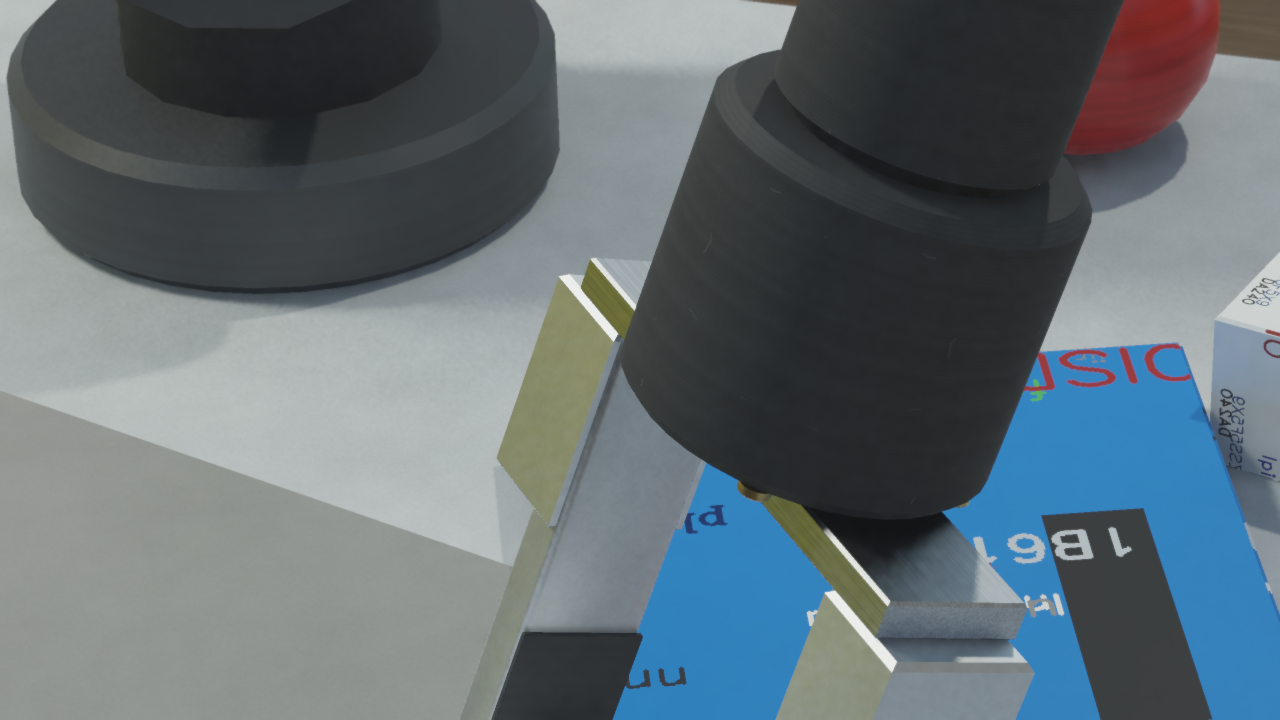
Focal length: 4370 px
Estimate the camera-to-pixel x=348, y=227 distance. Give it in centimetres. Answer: About 104.9 centimetres.
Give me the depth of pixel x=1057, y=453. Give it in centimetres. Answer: About 95.8 centimetres.
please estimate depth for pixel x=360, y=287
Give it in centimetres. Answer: About 106.2 centimetres.
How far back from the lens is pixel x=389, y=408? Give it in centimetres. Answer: About 101.4 centimetres.
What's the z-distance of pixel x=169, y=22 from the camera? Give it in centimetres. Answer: About 105.8 centimetres.
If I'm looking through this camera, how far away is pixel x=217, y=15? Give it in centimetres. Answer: About 103.0 centimetres.
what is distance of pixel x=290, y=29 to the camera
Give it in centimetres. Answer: About 105.1 centimetres.
